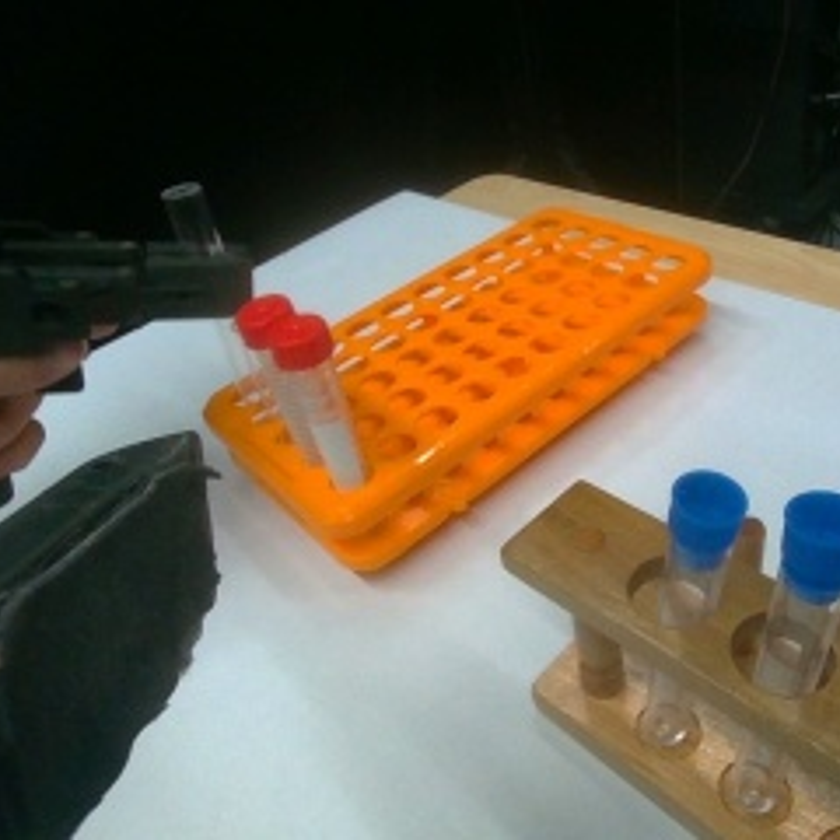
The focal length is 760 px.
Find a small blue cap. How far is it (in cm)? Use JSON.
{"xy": [827, 519], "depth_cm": 15.0}
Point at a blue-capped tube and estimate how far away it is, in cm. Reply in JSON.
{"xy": [708, 498], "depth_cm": 16.5}
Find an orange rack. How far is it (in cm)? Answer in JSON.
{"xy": [502, 344], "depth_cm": 35.7}
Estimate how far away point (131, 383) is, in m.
0.480
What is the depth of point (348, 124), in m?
1.350
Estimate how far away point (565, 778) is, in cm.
24.4
